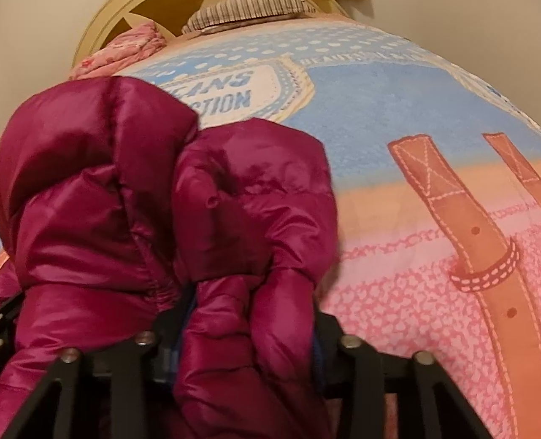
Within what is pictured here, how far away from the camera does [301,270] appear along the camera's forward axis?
0.332ft

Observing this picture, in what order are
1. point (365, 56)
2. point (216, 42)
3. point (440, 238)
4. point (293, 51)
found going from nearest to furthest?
point (440, 238) → point (365, 56) → point (293, 51) → point (216, 42)

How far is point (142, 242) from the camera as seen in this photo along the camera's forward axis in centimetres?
9.9

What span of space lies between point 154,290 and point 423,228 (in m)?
0.143

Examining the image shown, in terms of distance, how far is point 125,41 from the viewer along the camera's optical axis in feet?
3.069

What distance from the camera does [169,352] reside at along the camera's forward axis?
0.220 ft

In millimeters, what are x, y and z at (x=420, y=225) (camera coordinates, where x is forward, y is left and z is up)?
(130, -87, -3)

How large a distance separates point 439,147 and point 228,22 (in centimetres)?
117.6

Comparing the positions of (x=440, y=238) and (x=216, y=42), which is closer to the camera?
(x=440, y=238)

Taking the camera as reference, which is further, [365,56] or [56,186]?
[365,56]

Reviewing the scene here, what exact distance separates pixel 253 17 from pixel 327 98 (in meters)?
1.032

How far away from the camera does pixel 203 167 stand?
99mm

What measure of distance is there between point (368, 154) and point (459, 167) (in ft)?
0.249

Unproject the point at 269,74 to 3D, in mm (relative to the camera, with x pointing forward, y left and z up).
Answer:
(332, -3, 211)

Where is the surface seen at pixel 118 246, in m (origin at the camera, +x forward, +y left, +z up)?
(0.095, 0.064, -0.011)

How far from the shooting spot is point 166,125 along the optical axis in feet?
0.323

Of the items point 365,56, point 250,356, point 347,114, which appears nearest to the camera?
point 250,356

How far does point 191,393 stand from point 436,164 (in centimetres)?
19.9

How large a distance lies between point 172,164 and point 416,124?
0.210m

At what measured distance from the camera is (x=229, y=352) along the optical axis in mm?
74

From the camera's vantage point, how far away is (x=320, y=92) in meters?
0.266

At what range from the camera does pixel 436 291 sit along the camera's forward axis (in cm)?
10.3

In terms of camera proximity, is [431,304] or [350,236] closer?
[431,304]
